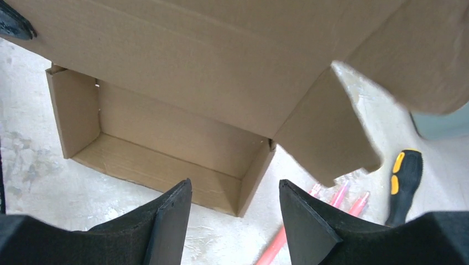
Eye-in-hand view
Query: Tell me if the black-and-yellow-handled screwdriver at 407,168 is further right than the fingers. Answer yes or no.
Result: yes
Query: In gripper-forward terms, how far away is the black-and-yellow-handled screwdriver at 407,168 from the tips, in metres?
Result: 0.081
